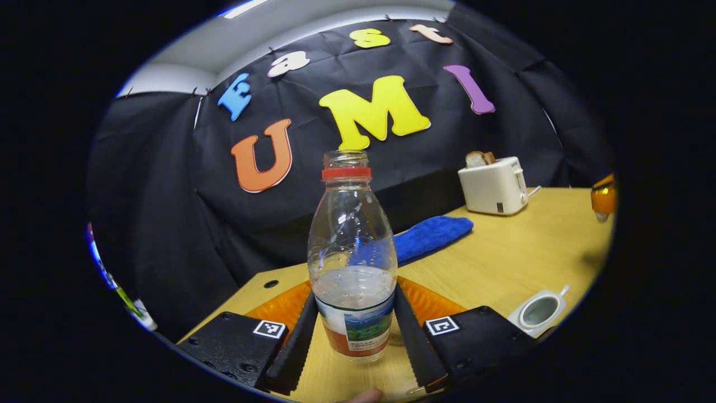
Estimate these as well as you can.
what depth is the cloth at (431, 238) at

The camera is 39.2 cm from the cloth at (431, 238).

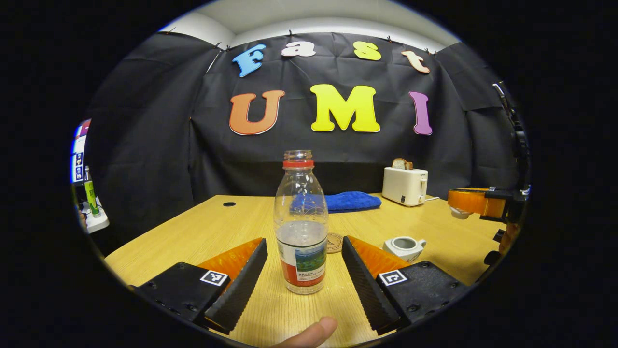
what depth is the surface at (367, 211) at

The camera is 50.0 cm from the surface at (367, 211).

